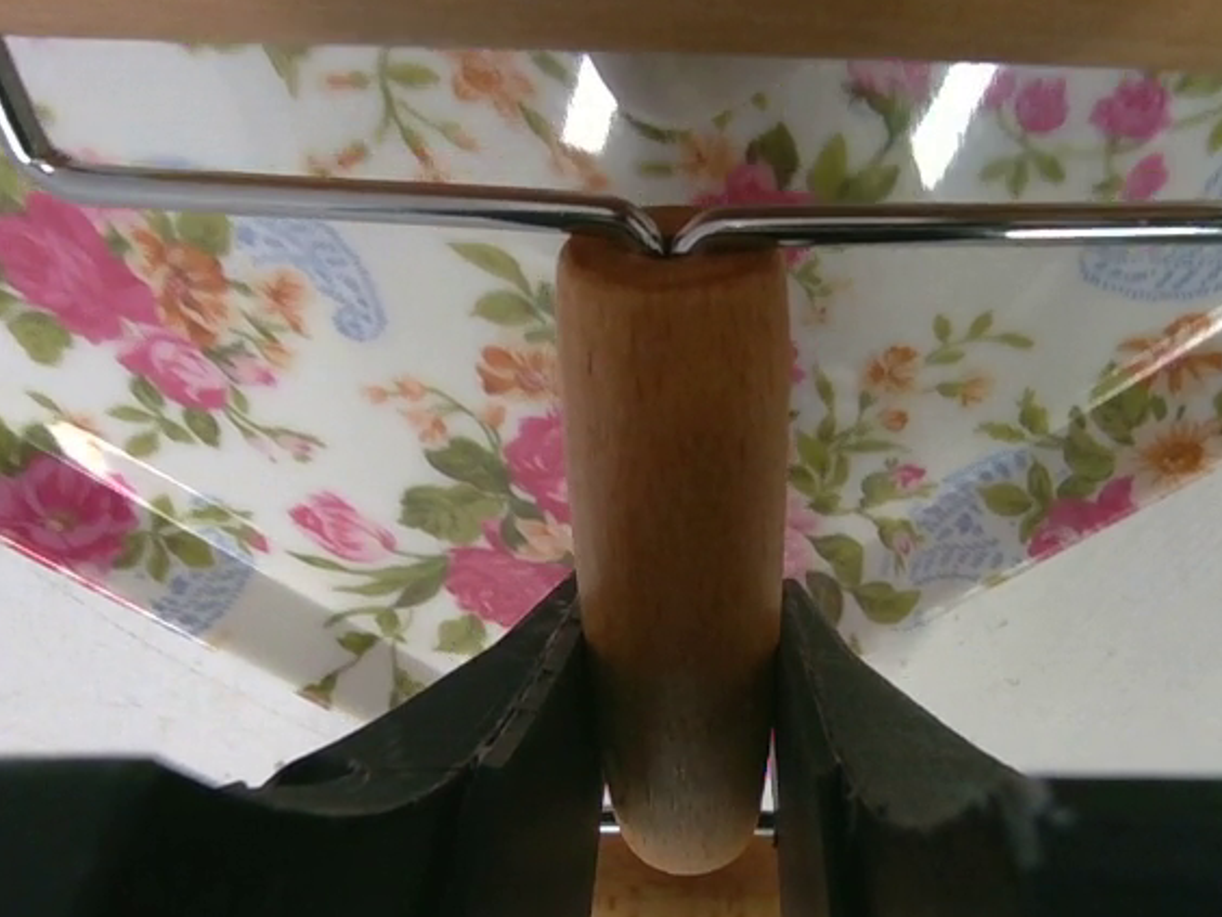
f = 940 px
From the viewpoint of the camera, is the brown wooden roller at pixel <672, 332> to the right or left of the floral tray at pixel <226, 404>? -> Right
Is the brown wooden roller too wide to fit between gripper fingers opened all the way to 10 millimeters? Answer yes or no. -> Yes
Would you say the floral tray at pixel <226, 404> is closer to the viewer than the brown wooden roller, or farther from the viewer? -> Farther
